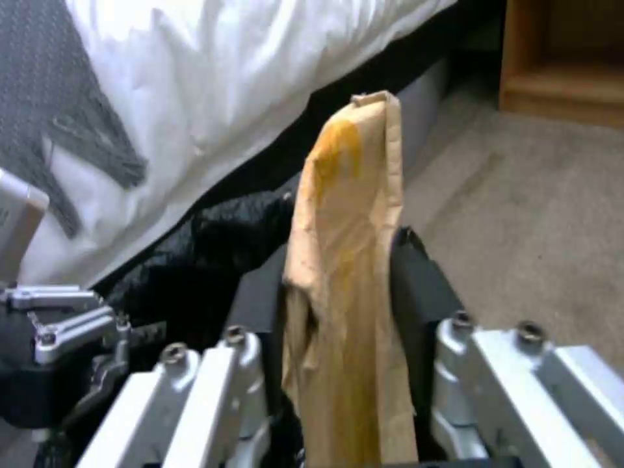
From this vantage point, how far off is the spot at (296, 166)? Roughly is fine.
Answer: Somewhere near 26 in.
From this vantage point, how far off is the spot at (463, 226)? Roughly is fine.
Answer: Somewhere near 29 in.
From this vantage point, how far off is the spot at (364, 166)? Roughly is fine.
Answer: Somewhere near 5 in.
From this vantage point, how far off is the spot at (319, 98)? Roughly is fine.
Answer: Somewhere near 25 in.
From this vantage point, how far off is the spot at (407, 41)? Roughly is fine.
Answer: Somewhere near 30 in.
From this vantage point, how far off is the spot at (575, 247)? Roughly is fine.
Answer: Somewhere near 25 in.
